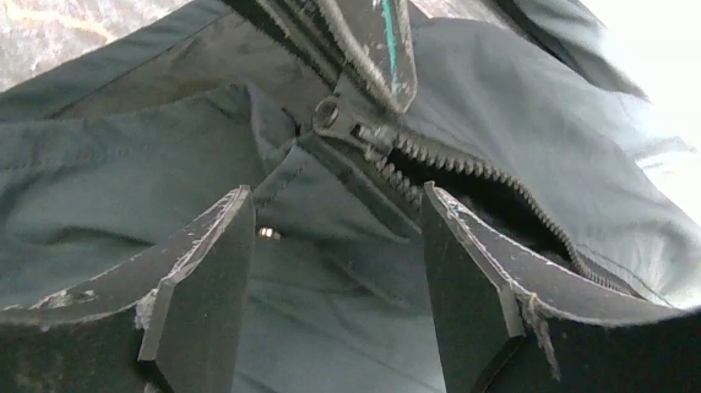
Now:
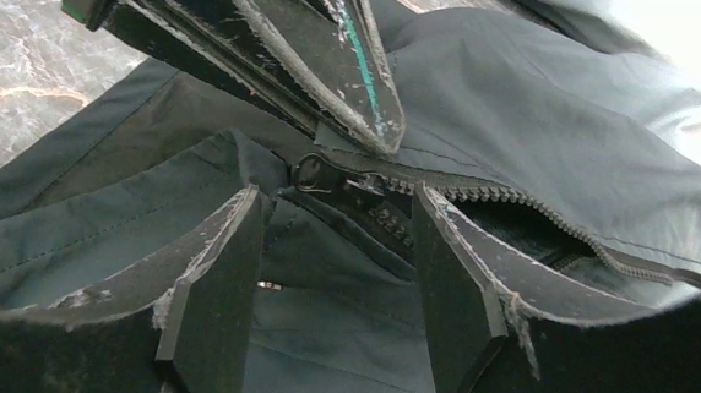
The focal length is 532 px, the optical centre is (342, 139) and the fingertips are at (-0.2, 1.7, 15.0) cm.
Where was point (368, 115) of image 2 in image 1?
[386, 73]
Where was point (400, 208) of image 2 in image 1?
[404, 169]
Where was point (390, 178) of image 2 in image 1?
[397, 136]
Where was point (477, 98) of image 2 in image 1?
[482, 89]
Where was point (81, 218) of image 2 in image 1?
[94, 137]
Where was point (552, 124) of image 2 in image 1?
[545, 130]
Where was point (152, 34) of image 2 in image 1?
out of view
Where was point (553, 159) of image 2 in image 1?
[541, 163]
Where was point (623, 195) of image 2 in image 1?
[599, 209]
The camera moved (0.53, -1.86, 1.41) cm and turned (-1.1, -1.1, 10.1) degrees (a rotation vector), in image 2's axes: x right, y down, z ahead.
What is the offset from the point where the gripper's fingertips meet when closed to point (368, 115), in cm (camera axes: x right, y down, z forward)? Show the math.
Same point in image 1: (386, 73)
Lens distortion: small
Without the rotation = (386, 73) rotated by (1.1, 1.1, -10.1) degrees = (383, 55)
Disparity in y = 55 − 115 = -60 px
Pixels from centre = 55 − 139 = -84 px
Depth = (focal length × move down − pixels from centre × move ahead) ÷ disparity = (532 × (-1.86) − (-84) × 1.41) ÷ (-60) = (-989.52 − (-118.44)) ÷ (-60) = -871.08 ÷ (-60) = 14.5 cm
Right of the camera = (x − centre x) × depth ÷ focal length = (368 − 342) × 14.5 ÷ 532 = 0.7 cm
Down from the camera = (y − centre y) × depth ÷ focal length = (115 − 139) × 14.5 ÷ 532 = -0.7 cm
From the fingertips = (right, down, depth) − fingertips = (0.7, -0.7, 14.5) − (-0.2, 1.7, 15.0) = (0.9, -2.4, -0.5) cm
Between the fingers? no
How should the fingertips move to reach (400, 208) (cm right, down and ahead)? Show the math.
Same point in image 1: (404, 169)
Lens distortion: small
Without the rotation = (404, 169) rotated by (1.1, 1.1, -10.1) degrees = (418, 147)
Disparity in y = 147 − 208 = -61 px
Pixels from centre = 147 − 139 = 8 px
Depth = (focal length × move down − pixels from centre × move ahead) ÷ disparity = (532 × (-1.86) − 8 × 1.41) ÷ (-61) = (-989.52 − 11.28) ÷ (-61) = -1000.8 ÷ (-61) = 16.4 cm
Right of the camera = (x − centre x) × depth ÷ focal length = (400 − 342) × 16.4 ÷ 532 = 1.8 cm
Down from the camera = (y − centre y) × depth ÷ focal length = (208 − 139) × 16.4 ÷ 532 = 2.1 cm
From the fingertips = (right, down, depth) − fingertips = (1.8, 2.1, 16.4) − (-0.2, 1.7, 15.0) = (2.0, 0.4, 1.4) cm
Between the fingers? maybe
